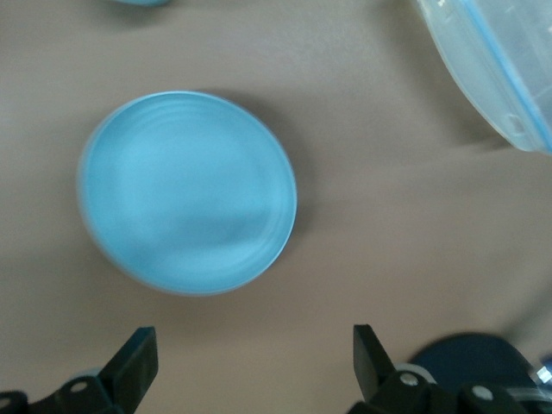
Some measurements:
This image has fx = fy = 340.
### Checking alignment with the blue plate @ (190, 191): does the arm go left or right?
left

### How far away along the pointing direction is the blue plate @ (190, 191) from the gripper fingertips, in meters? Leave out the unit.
0.173

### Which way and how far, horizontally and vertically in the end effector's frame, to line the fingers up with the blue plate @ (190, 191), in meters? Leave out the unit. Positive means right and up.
-0.074, 0.057

